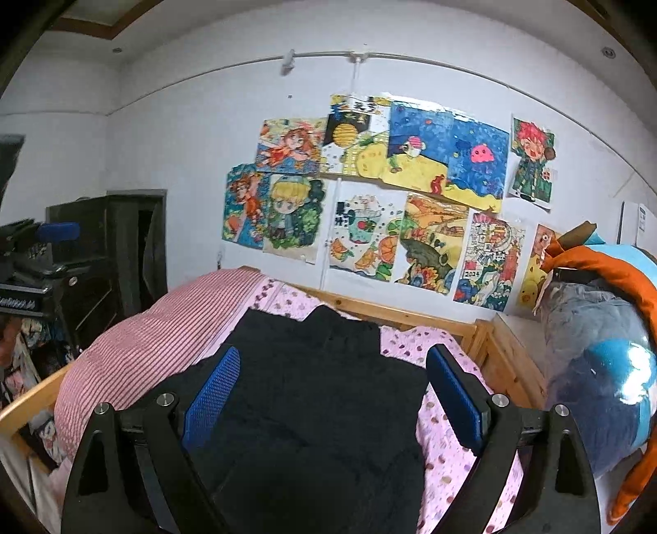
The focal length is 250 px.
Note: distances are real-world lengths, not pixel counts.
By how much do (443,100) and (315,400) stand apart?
1091mm

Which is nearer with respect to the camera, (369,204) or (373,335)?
(373,335)

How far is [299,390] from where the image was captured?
18.50 inches

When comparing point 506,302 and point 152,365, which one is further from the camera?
point 506,302

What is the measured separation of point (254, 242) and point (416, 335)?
0.79 meters

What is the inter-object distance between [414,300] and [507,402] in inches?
38.37

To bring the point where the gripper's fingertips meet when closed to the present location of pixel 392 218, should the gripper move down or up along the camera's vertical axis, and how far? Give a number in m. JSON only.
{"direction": "up", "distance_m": 0.262}

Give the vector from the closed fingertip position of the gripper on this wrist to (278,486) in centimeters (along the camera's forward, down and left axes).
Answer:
(14.1, 26.3, 7.5)

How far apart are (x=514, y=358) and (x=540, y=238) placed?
52.7 cm

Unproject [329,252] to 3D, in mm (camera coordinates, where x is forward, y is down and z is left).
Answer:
(1038, -103, 3)

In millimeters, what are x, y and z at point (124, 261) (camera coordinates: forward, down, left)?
(1606, -132, 1697)

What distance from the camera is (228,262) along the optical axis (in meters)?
1.19

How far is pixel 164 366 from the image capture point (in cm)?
43.9

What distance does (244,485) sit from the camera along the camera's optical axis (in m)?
0.25

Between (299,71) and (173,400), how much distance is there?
4.079 feet

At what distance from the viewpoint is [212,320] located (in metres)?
0.61

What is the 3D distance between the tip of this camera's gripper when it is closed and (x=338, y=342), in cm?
56.4

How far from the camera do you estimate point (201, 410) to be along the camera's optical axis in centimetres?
7.3

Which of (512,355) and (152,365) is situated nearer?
(152,365)

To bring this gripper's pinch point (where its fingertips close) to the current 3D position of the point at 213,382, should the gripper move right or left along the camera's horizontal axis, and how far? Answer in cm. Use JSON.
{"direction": "left", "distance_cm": 4.6}

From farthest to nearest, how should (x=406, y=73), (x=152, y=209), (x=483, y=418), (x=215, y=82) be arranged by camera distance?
1. (x=152, y=209)
2. (x=215, y=82)
3. (x=406, y=73)
4. (x=483, y=418)

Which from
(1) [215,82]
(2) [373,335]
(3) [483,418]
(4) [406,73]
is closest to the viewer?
(3) [483,418]

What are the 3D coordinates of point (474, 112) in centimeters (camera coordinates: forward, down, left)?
(73.4, -65.3, -57.0)

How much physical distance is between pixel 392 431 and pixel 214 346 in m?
0.45

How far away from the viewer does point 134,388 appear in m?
0.35

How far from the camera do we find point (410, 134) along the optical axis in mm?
830

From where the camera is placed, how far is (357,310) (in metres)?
1.00
